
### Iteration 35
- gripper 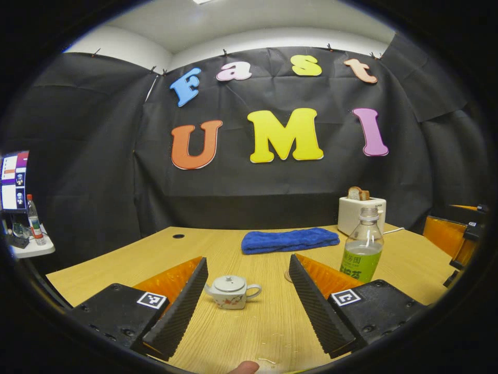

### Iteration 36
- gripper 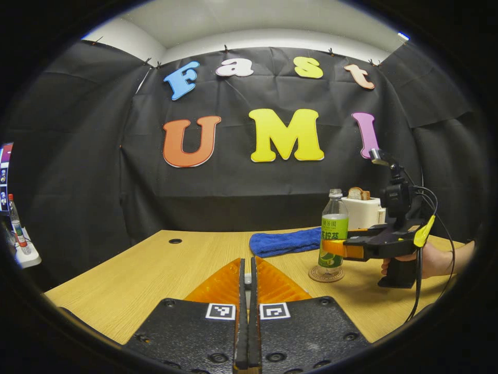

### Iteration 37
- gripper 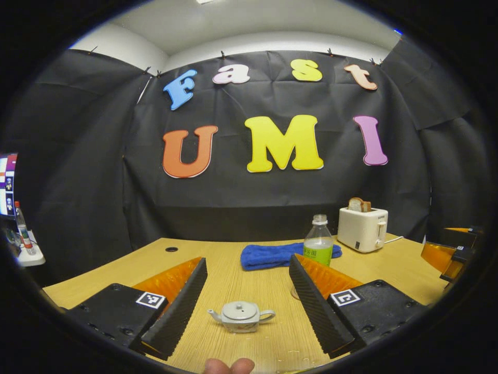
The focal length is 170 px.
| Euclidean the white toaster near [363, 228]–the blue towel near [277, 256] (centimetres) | 29.3 |
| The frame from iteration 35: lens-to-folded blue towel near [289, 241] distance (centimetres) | 48.9 |
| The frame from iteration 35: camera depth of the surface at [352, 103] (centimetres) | 63.0 |
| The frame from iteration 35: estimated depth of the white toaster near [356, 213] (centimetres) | 46.8 |
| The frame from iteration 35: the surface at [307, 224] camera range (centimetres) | 69.7 |
